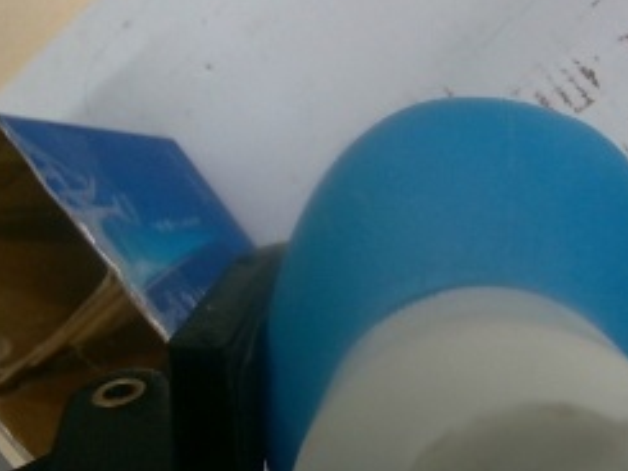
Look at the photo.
How far does the camera sit from pixel <483, 221> (centimetres)? Answer in JSON.

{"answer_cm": 7.4}

What depth would a depth sensor at the camera report for pixel <326, 103> (centimetres)? Answer in JSON.

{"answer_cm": 40.0}

How far into the scene is pixel <242, 1>, counting from the camera (centimetres)? Answer in JSON.

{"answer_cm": 40.7}

I'd like to know the distance between pixel <139, 423> and pixel <326, 103>. (in centimetres) Answer in JSON.

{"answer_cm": 35.3}

From the camera, how far is pixel <11, 346> (centimetres)? Answer in JSON.

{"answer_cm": 31.8}

So how far away from us is pixel <572, 19> in this picture (centimetres)? Answer in JSON.

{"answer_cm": 35.5}

distance from pixel <11, 346> to pixel <242, 1> (centimetres)? Answer in JSON.

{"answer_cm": 26.7}

pixel <139, 423> or pixel <465, 65> nearer to camera
Answer in JSON.

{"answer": "pixel <139, 423>"}

